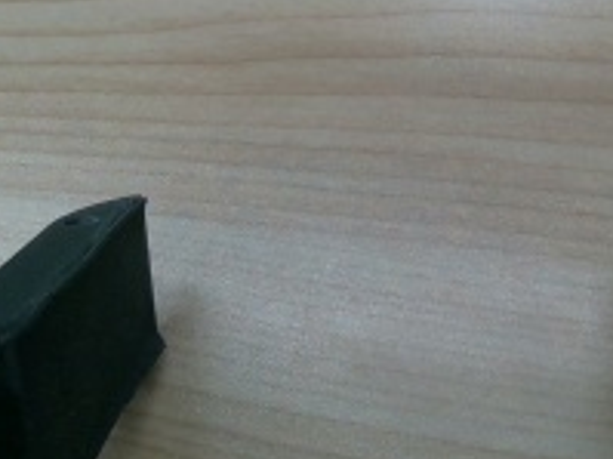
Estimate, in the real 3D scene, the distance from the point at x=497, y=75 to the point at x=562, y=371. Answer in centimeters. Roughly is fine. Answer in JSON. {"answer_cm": 6}
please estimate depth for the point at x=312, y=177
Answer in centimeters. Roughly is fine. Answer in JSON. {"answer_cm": 12}
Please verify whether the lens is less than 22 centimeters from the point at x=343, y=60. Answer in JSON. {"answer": true}
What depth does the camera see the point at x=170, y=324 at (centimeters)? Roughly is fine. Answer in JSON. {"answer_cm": 11}
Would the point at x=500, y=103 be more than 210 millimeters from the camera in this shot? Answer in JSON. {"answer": false}
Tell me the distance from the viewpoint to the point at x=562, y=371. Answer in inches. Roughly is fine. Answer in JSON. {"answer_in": 4}
